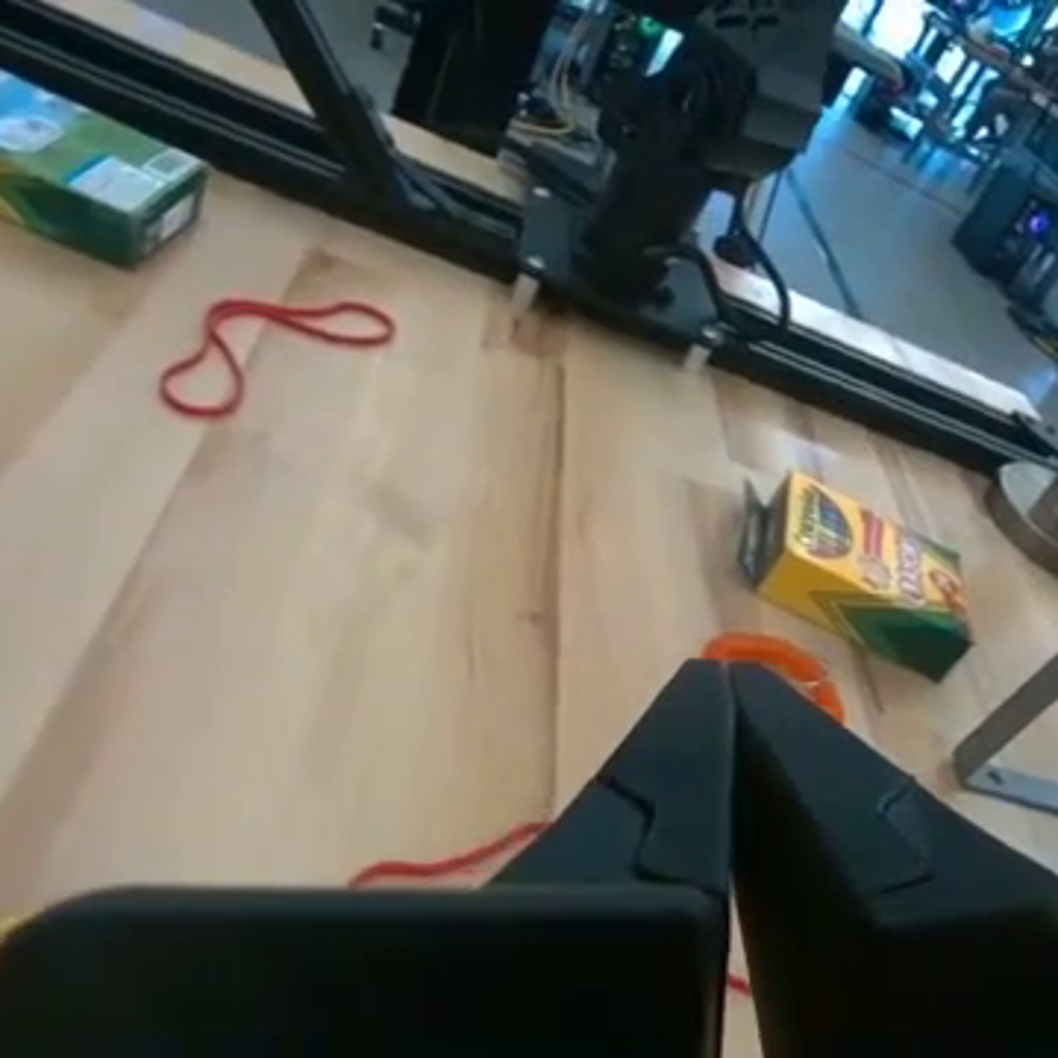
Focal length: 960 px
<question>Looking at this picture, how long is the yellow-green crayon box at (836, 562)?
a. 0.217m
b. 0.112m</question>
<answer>b</answer>
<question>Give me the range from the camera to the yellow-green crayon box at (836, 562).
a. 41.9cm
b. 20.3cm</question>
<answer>a</answer>
